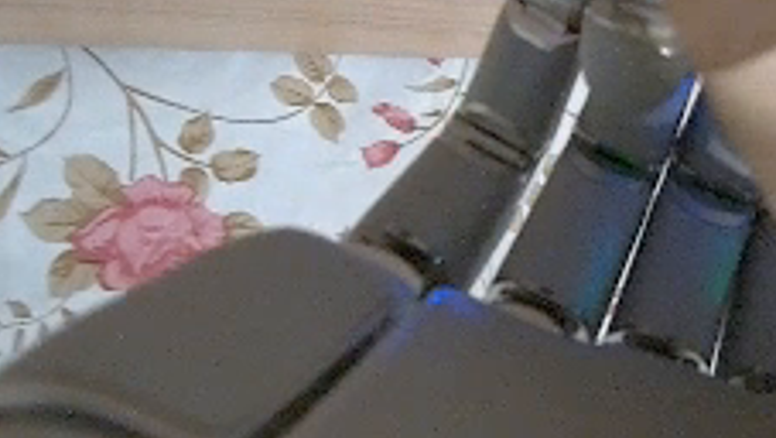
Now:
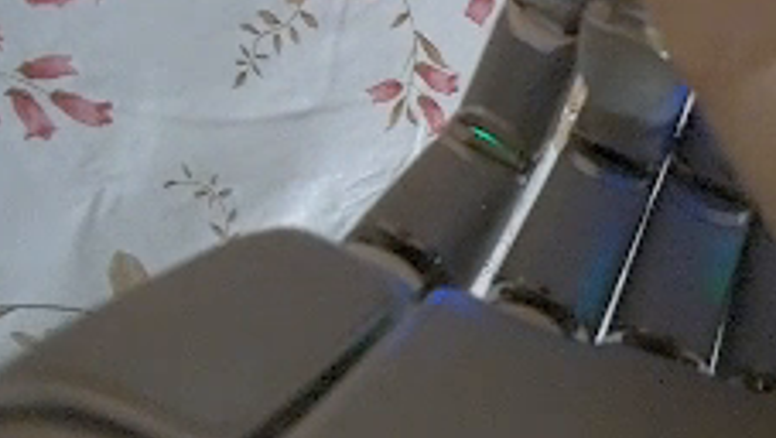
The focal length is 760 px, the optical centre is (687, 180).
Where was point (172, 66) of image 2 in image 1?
out of view
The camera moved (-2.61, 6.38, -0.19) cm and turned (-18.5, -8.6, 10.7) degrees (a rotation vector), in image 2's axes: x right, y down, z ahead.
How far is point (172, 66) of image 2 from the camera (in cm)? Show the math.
Match in image 1: out of view, so can't triangulate
Depth by eye ≈ 38.2 cm
